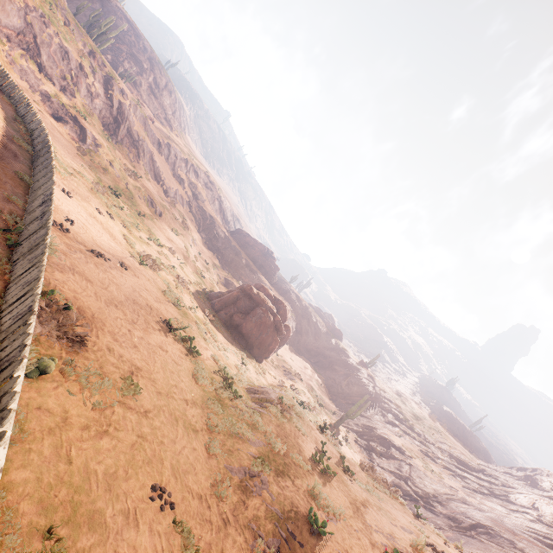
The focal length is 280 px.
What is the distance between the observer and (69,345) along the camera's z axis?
5.16 metres

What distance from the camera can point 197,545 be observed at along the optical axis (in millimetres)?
4695

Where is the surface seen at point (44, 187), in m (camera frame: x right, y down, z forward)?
(-7.72, -2.97, 9.20)

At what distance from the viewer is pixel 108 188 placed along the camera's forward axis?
21.6 meters

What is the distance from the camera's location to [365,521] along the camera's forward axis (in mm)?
8391

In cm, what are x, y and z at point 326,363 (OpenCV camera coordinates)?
(921, 1611, 5128)

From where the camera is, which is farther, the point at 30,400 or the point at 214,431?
the point at 214,431

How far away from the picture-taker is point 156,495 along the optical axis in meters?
4.82

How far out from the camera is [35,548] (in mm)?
2969

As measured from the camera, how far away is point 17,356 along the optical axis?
3457 mm

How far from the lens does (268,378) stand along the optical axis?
899 inches

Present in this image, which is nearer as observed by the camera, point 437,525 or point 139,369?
point 139,369

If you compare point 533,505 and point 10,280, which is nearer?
point 10,280

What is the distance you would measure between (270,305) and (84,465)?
2193cm

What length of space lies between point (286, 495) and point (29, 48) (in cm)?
3659

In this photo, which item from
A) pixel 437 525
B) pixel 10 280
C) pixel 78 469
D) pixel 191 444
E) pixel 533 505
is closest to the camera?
pixel 78 469

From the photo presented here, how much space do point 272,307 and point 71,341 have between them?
68.1ft

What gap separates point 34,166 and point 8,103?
7.54 m

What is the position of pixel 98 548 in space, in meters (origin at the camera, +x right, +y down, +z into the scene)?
(-2.23, 3.40, 3.46)

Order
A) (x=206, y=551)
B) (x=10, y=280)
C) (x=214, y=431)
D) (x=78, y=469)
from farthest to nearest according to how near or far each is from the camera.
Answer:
(x=214, y=431), (x=10, y=280), (x=206, y=551), (x=78, y=469)

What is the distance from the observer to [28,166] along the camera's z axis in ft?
36.9

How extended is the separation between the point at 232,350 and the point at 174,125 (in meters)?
58.4

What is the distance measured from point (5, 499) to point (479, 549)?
2554 centimetres
